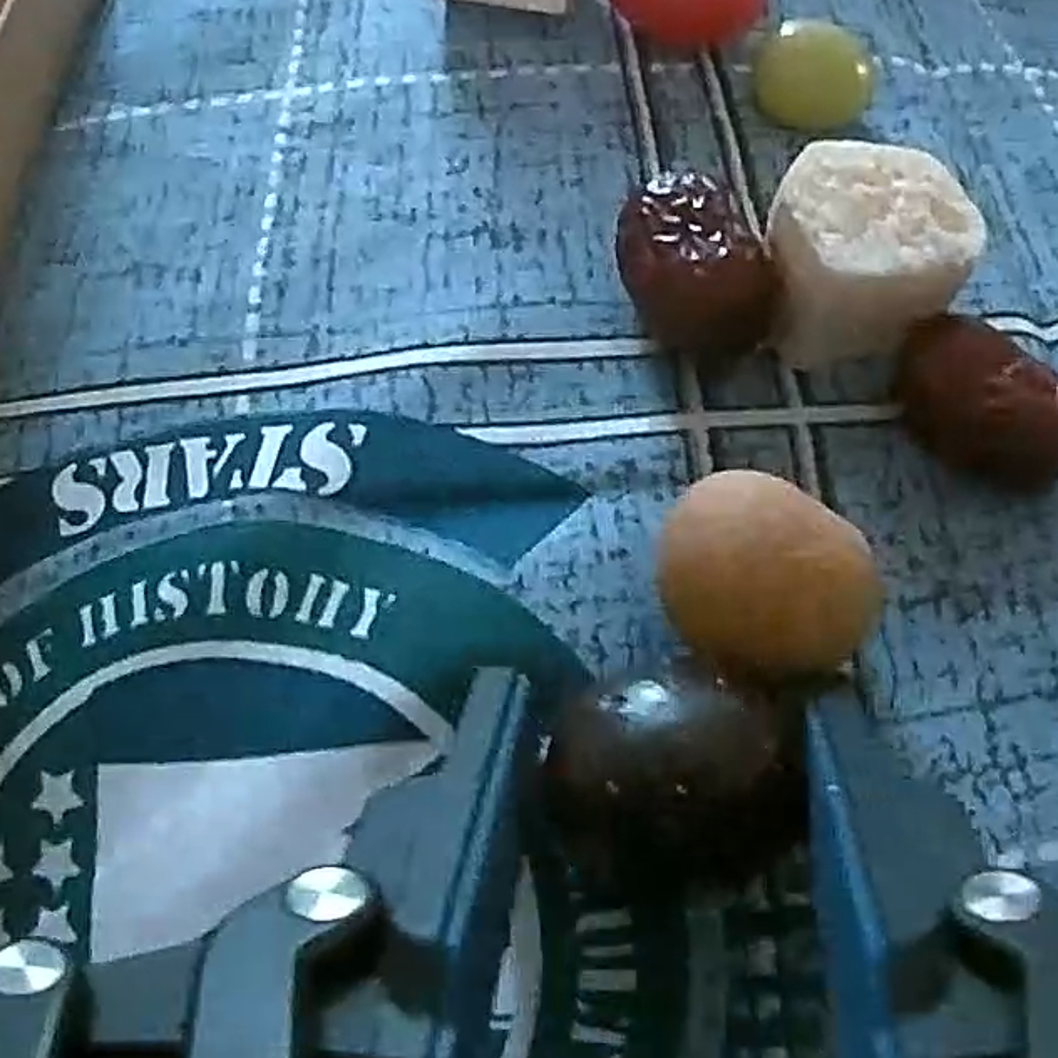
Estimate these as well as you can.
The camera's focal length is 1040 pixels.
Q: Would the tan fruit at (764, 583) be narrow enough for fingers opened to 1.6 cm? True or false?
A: false
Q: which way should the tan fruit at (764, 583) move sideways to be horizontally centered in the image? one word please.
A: left
